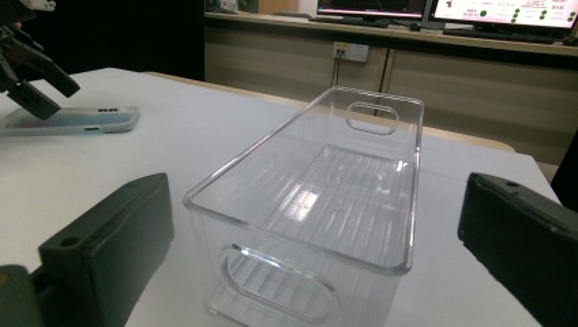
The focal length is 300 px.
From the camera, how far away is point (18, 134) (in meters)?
0.338

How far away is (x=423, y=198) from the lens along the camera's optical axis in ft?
0.906

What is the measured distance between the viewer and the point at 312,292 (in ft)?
0.541

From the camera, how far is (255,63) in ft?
5.379

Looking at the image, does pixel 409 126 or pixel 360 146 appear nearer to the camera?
pixel 409 126

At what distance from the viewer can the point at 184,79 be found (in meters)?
0.679

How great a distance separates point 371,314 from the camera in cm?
11.4

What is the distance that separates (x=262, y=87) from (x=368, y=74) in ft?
1.937

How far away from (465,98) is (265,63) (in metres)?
1.012

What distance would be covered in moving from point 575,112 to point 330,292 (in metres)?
1.659

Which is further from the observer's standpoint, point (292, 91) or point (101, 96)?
point (292, 91)

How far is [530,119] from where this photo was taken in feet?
4.280

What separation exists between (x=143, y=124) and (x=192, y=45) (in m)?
1.109

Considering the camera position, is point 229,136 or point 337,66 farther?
point 337,66

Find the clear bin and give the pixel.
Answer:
(321,198)

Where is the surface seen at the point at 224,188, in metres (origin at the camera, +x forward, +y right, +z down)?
(0.161, -0.035, 0.014)

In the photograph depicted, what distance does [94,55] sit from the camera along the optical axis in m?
1.122

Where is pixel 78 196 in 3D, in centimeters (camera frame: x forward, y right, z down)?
(24.8, -17.7, 2.9)
